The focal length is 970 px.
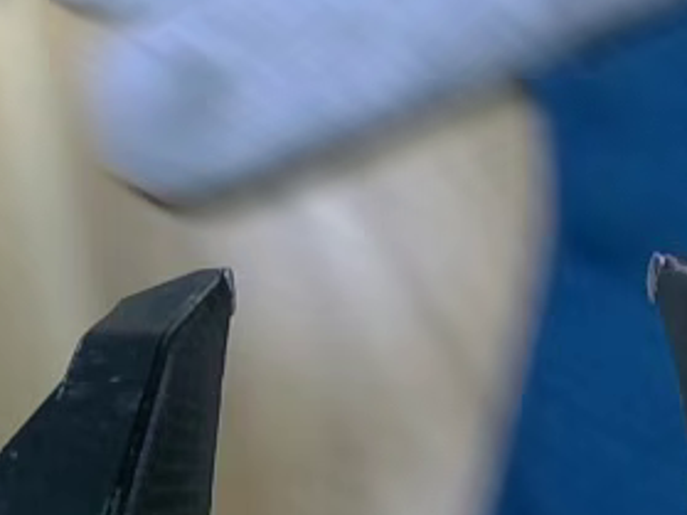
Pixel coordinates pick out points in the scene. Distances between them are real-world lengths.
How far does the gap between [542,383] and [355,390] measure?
0.05 m

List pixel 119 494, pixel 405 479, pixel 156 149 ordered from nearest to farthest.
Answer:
pixel 119 494 < pixel 405 479 < pixel 156 149

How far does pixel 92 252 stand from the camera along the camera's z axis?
0.957 feet

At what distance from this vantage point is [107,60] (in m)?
0.32

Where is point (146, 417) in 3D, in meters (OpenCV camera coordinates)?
(-0.014, 0.012, 0.071)

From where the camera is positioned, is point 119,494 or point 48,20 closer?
point 119,494

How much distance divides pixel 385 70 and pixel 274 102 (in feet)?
0.11

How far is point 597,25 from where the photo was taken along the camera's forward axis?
26.3 centimetres

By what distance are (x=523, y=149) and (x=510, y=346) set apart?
57 millimetres

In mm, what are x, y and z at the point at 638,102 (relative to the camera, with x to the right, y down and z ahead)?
(78, -41, 251)

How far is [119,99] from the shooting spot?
30.2 cm

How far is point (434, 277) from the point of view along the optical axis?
25.4 cm

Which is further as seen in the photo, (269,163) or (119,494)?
(269,163)

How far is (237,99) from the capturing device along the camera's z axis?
28.8 centimetres

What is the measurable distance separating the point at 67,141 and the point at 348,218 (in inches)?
4.09

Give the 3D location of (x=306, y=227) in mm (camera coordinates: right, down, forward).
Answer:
(-11, -9, 275)

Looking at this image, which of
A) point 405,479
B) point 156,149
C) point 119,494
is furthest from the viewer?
point 156,149

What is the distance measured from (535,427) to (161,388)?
168mm

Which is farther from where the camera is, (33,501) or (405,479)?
(405,479)

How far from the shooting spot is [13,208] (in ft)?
1.01

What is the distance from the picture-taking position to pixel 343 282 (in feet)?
0.86

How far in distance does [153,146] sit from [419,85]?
8.3 cm

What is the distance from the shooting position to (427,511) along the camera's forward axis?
23.0 centimetres
